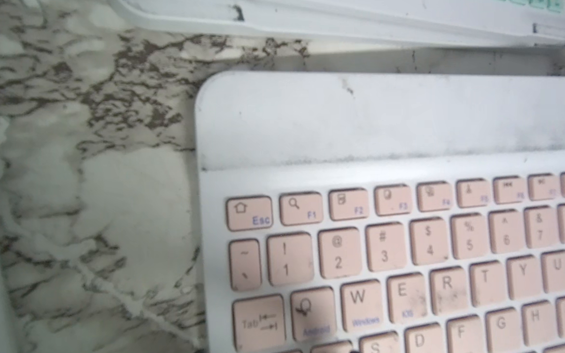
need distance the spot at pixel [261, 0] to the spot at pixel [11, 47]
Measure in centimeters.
6.9
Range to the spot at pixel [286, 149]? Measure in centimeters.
10.0
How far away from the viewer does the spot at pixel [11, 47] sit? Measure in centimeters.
7.7
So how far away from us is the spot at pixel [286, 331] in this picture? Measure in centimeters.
9.4
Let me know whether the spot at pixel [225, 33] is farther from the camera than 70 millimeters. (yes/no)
yes
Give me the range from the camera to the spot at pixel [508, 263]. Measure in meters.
0.121
